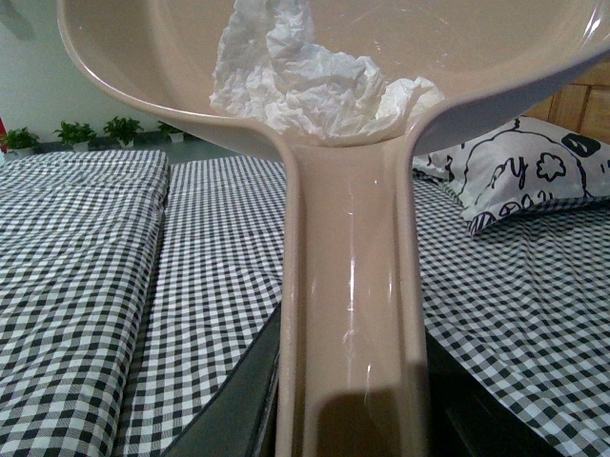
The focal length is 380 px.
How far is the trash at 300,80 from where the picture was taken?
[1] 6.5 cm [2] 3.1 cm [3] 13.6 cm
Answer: 3
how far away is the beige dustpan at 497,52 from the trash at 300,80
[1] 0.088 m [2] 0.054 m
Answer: 1
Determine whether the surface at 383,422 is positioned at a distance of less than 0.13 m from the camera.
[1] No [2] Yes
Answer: 2
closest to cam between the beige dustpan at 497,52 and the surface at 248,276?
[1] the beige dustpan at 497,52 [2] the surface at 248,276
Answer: 1
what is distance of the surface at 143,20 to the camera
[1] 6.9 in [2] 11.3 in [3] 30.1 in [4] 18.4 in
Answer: 1
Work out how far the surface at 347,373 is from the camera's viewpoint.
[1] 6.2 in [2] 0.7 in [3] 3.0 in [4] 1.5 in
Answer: 3
